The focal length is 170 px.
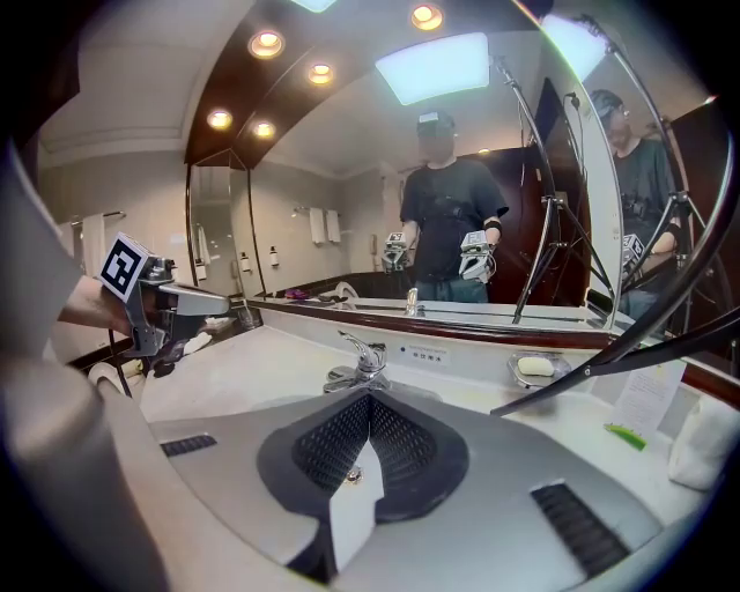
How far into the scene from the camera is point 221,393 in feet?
1.109

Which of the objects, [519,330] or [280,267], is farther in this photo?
[280,267]

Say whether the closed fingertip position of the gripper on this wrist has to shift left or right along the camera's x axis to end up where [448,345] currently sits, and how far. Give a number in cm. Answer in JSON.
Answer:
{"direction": "right", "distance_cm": 15.9}

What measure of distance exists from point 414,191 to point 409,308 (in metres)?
0.681

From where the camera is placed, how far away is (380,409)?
0.091m

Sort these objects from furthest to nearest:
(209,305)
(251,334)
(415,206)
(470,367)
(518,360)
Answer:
(415,206) > (251,334) > (470,367) > (518,360) > (209,305)

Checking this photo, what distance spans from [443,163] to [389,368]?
36.41 inches

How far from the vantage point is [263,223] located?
127.8 centimetres

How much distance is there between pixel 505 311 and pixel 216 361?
1153 millimetres

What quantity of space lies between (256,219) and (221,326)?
93.2cm

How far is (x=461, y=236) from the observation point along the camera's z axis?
756 mm

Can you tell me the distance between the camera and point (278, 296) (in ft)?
4.773

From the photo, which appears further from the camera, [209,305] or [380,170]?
[380,170]

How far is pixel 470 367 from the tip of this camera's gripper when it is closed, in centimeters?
30.2

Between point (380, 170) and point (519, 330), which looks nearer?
point (519, 330)

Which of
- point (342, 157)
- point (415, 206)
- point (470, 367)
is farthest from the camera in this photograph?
point (342, 157)

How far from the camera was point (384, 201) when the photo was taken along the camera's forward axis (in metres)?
1.767

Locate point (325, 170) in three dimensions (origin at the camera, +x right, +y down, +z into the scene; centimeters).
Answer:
(-53.2, -145.4, 169.4)

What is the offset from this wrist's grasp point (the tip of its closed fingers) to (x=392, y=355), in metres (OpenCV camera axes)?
(0.056, 0.087, 0.310)

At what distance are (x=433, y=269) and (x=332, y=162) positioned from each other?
173.8 cm

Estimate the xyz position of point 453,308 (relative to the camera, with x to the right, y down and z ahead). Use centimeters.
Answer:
(38.1, 4.5, 77.6)

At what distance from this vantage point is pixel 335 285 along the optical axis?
1.974 metres

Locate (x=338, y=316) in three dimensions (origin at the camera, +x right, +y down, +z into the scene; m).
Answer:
(-0.096, 0.050, 0.485)

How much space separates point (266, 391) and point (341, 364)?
20.4cm

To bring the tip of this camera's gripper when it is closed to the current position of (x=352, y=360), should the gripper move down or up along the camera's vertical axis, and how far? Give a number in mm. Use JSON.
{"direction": "down", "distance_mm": 119}

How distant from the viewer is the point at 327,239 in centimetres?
180.4

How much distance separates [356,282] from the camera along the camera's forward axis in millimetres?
2097
